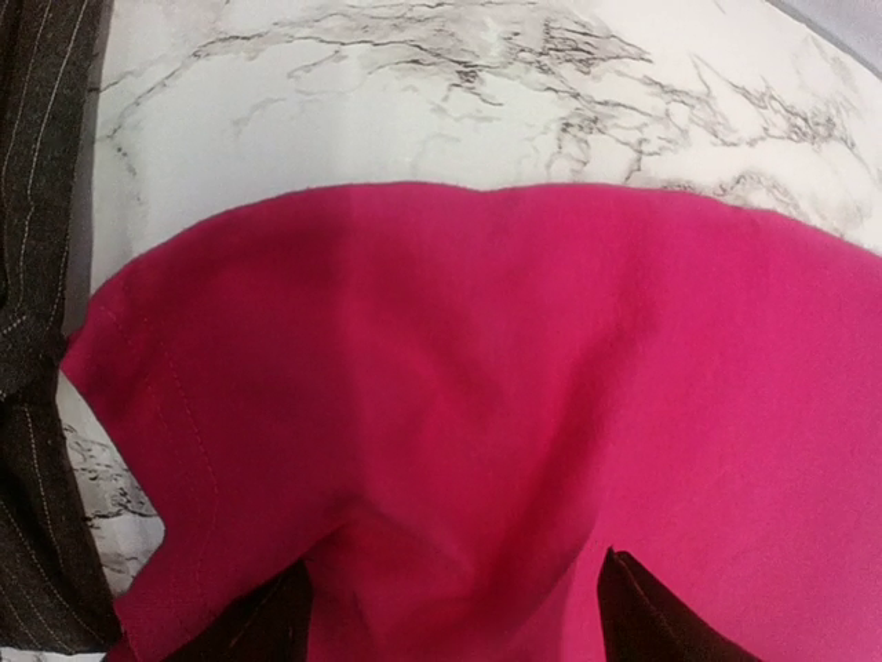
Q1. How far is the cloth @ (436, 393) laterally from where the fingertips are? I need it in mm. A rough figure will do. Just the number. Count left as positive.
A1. 4

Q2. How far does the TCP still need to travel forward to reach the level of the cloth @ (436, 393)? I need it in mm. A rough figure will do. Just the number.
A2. 24

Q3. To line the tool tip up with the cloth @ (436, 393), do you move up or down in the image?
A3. up

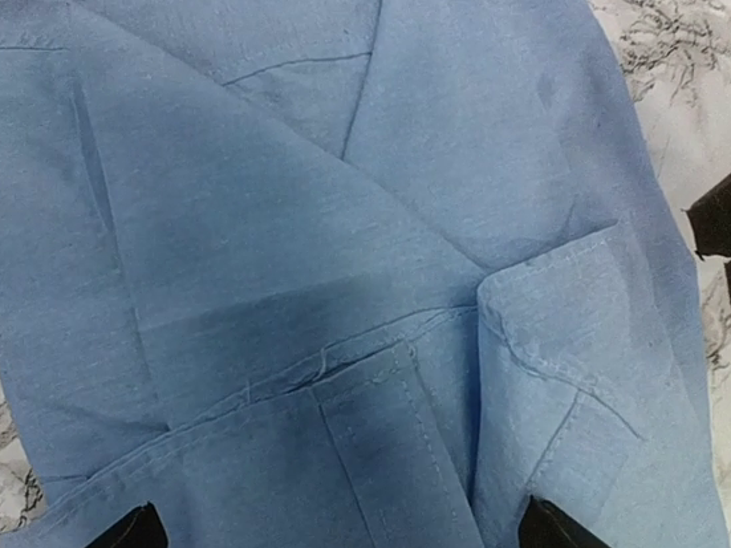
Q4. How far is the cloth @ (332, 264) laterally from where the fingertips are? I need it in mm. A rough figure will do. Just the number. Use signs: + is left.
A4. 3

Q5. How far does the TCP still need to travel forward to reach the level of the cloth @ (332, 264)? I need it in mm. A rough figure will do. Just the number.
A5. 57

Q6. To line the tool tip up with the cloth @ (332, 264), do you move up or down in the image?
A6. up

